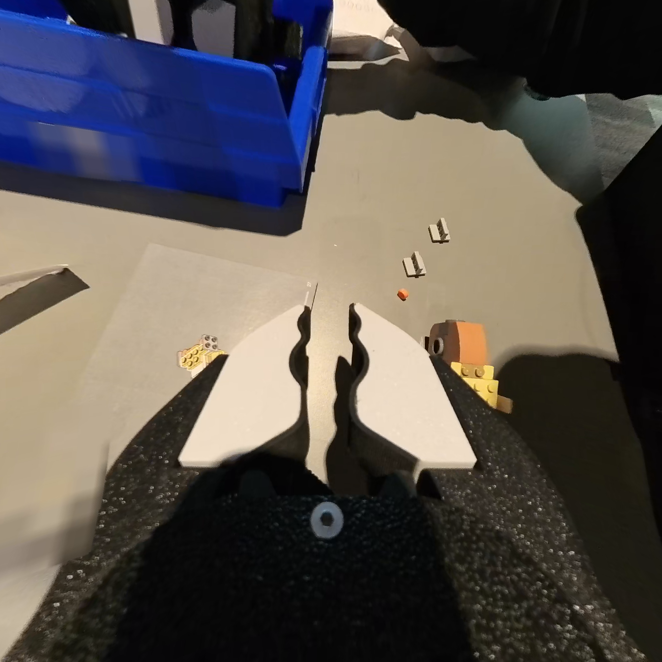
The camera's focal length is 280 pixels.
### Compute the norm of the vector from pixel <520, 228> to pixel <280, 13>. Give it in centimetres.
29.6

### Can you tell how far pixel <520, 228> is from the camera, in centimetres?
25.7

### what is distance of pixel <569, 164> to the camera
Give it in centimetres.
29.6

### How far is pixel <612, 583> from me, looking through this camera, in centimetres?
16.7

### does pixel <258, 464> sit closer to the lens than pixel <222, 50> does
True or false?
true

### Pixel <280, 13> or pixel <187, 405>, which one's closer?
pixel <187, 405>

